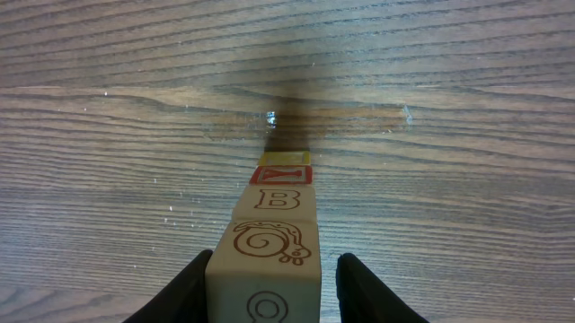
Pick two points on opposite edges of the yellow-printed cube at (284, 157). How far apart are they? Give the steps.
Physical size ≈ 3.0 cm
Edge pixels: (259, 159), (309, 157)
Size in pixels = sqrt((309 - 259)^2 + (159 - 157)^2) = 50 px
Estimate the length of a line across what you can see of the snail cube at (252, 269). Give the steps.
Physical size ≈ 3.0 cm
Edge pixels: (206, 269), (320, 269)
Size in pixels = 320 - 206 = 114 px
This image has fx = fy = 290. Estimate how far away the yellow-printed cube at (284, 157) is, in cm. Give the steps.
Depth = focal length * physical size / size in pixels = 290 * 3.0 / 50 = 17.4 cm
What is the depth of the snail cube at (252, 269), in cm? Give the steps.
Depth = focal length * physical size / size in pixels = 290 * 3.0 / 114 = 7.6 cm
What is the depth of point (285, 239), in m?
0.089
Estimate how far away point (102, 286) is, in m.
0.236
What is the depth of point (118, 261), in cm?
22.7
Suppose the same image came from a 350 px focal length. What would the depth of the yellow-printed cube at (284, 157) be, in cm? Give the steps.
Depth = focal length * physical size / size in pixels = 350 * 3.0 / 50 = 21.0 cm
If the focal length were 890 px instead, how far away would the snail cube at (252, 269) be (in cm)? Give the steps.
Depth = focal length * physical size / size in pixels = 890 * 3.0 / 114 = 23.4 cm
